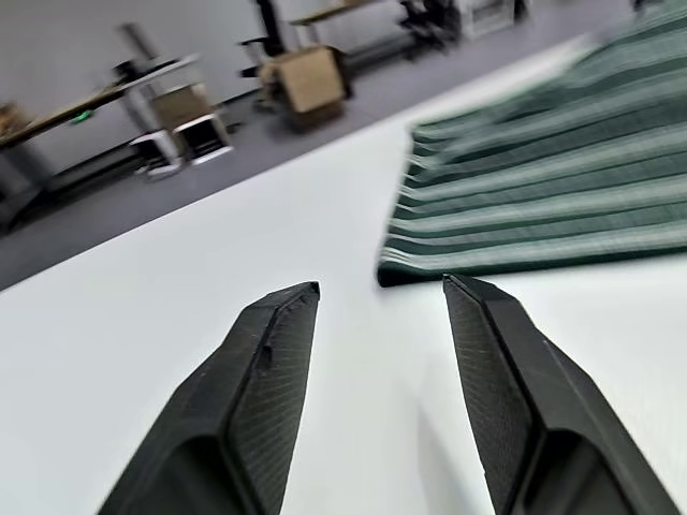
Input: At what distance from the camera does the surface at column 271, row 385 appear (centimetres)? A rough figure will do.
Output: Around 6 centimetres.
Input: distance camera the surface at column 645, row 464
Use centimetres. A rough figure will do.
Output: Around 5 centimetres.
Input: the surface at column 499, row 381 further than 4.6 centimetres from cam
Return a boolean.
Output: True
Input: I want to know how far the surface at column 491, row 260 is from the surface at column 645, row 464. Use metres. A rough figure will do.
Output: Around 0.15 metres.
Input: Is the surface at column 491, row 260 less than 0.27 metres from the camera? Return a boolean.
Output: True
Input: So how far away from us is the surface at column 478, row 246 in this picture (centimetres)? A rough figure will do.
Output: Around 20 centimetres.
